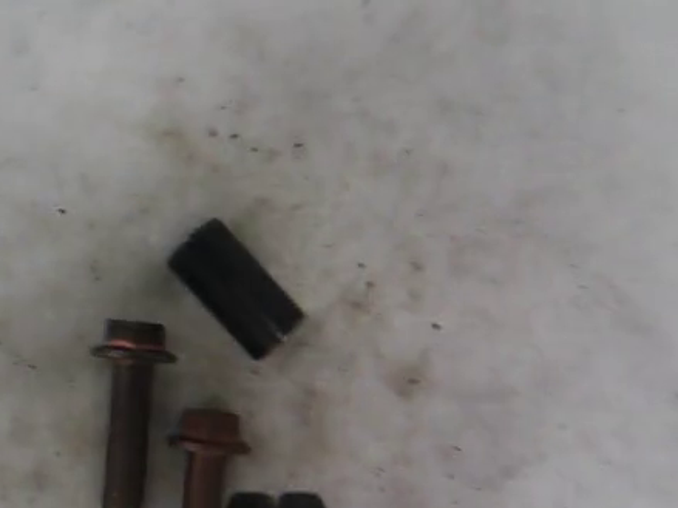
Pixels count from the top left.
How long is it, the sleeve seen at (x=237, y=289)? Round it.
Roughly 3 centimeters.
